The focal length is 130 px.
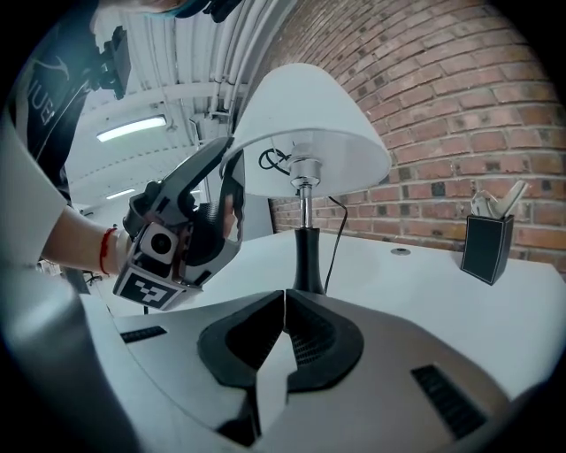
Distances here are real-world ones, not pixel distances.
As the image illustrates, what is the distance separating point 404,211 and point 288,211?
0.796 m

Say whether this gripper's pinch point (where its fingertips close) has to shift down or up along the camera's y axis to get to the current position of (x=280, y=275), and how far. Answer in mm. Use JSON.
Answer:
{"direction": "down", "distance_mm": 86}

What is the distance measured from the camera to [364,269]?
0.295 meters

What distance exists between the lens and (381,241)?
45.0 centimetres

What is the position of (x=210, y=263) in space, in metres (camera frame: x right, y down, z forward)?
(-0.061, 0.031, 0.100)

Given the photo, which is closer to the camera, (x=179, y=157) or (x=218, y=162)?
(x=218, y=162)

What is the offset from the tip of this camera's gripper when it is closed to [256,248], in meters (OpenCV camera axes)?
(-0.138, 0.065, 0.564)

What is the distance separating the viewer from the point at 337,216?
0.634 m

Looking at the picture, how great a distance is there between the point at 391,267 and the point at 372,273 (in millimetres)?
57

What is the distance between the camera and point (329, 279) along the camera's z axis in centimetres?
29.4

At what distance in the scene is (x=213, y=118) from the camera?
168.9 centimetres

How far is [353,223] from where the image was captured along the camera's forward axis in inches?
21.94

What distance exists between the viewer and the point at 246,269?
0.432 metres

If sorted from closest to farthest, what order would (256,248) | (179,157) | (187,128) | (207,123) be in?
(256,248), (207,123), (187,128), (179,157)

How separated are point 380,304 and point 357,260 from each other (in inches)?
7.22

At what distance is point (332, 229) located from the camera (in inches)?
26.78

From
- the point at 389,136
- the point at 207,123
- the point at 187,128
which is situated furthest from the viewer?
the point at 187,128

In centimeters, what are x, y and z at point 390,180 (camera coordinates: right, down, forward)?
(36.7, -15.6, 37.6)

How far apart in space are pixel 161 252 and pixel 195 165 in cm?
8.1

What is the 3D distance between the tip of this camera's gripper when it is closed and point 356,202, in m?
0.541

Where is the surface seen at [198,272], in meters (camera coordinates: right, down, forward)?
(-0.074, 0.040, 0.100)

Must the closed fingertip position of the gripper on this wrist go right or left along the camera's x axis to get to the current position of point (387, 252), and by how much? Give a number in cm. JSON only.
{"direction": "right", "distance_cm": 32.3}

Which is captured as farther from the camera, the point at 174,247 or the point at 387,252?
the point at 387,252

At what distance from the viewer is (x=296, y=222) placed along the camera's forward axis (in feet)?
3.243

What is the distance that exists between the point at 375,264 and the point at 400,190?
26.8cm

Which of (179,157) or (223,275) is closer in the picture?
(223,275)

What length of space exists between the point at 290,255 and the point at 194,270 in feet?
1.376
